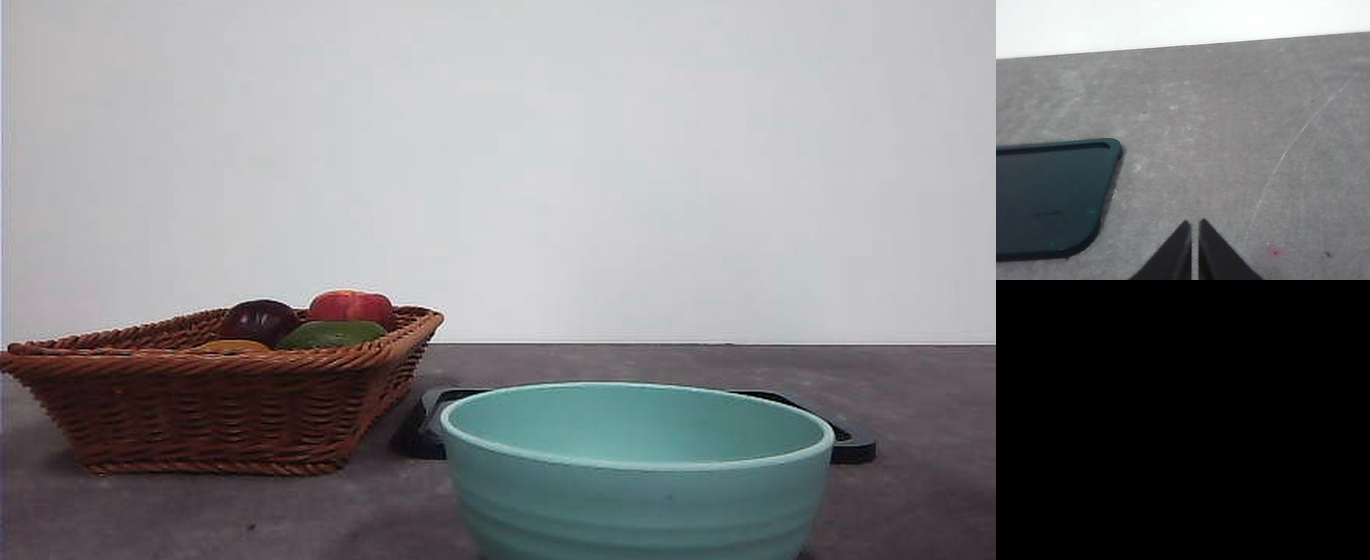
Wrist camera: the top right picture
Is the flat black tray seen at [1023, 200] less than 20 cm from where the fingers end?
no

